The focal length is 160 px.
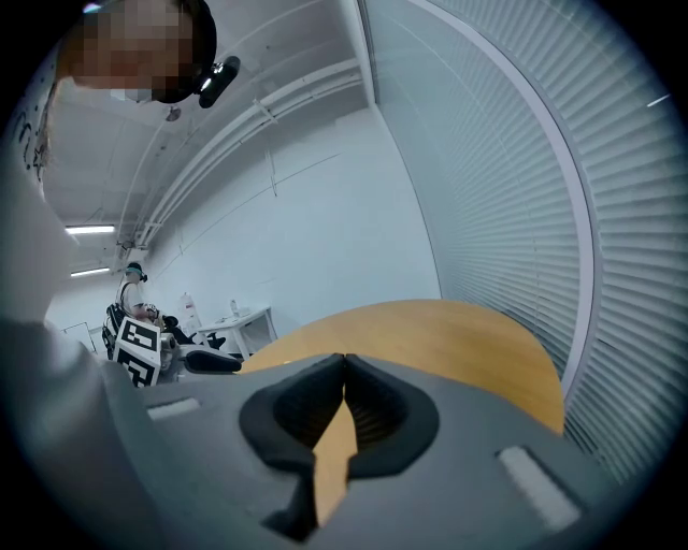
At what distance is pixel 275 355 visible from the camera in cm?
61.6

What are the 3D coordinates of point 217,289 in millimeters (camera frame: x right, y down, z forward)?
(-2054, 262, 2228)

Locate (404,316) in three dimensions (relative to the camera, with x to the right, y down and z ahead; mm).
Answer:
(259, 186, 665)

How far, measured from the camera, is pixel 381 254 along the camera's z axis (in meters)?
1.602

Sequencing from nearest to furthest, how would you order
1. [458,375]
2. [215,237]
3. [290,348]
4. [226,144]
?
[458,375], [290,348], [226,144], [215,237]

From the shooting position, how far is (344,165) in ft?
5.175

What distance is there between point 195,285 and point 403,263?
350.4 cm

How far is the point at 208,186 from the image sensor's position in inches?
82.14

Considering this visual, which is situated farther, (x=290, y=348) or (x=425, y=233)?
(x=425, y=233)

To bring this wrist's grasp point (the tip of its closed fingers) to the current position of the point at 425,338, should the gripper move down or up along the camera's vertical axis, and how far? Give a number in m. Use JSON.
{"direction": "down", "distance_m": 0.150}

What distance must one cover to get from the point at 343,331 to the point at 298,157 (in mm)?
2027

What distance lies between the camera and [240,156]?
1.880 m

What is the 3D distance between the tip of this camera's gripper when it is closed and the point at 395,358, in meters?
0.385

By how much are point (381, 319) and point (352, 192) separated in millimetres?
1381

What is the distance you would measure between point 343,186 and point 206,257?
2449 millimetres

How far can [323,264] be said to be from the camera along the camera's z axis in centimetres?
176.6

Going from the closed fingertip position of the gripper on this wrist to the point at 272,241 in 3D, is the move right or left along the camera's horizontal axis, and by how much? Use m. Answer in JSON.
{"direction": "left", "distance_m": 0.882}

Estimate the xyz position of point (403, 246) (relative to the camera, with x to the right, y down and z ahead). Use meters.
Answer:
(0.580, -0.264, 1.532)

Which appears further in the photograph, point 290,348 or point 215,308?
point 215,308

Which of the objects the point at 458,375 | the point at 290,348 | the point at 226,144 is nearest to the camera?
the point at 458,375

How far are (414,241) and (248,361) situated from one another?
157.9 cm

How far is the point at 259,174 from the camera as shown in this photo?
1831mm

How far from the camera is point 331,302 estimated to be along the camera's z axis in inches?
70.86

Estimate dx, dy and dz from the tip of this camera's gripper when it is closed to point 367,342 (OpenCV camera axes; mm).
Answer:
(86, 191, 439)

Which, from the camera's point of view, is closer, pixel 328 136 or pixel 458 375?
pixel 458 375

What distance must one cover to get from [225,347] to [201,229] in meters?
2.122

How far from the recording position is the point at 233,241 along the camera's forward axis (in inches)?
79.82
